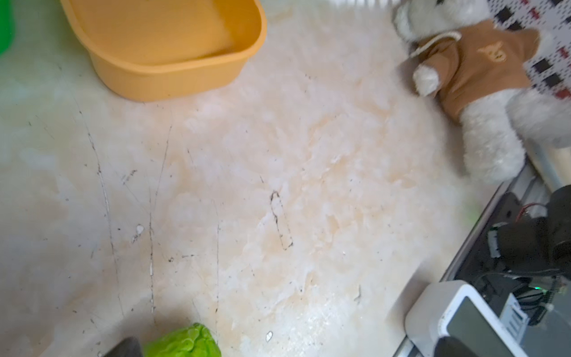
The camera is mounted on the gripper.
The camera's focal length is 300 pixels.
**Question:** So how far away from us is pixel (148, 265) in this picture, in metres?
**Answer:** approximately 0.248 metres

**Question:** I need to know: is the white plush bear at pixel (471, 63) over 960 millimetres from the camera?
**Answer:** no

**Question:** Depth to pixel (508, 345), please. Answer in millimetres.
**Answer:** approximately 303 millimetres

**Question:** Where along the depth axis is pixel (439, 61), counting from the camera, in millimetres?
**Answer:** approximately 429 millimetres

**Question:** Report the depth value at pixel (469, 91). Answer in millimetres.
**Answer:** approximately 426 millimetres

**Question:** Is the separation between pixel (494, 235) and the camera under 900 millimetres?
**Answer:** yes

